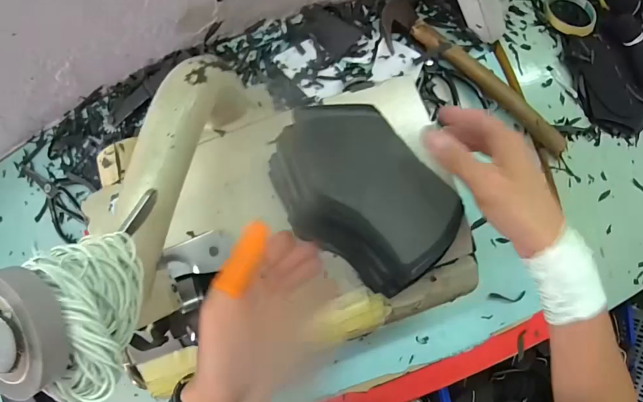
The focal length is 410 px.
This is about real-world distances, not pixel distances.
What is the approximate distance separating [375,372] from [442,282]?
197 millimetres

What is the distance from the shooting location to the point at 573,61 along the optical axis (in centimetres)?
51.8

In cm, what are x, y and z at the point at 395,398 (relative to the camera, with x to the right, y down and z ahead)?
(10.1, 25.3, 47.5)

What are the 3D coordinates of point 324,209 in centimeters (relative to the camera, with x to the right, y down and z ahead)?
(0.2, 0.7, 30.8)

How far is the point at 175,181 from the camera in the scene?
24.7cm

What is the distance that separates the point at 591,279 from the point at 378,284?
0.171 m

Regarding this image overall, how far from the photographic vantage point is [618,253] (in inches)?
20.16

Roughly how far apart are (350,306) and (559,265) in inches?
7.19

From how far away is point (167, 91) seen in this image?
25.2cm

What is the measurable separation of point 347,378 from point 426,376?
0.108 m

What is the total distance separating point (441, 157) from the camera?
0.272m

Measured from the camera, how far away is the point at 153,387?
0.335 m

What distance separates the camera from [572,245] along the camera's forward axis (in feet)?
0.768

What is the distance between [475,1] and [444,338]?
1.420ft

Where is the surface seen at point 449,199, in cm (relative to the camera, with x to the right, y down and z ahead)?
(9.8, -0.3, 30.1)

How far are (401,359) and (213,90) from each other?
39.2 centimetres

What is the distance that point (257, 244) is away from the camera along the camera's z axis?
0.811 feet

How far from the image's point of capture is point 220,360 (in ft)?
0.747
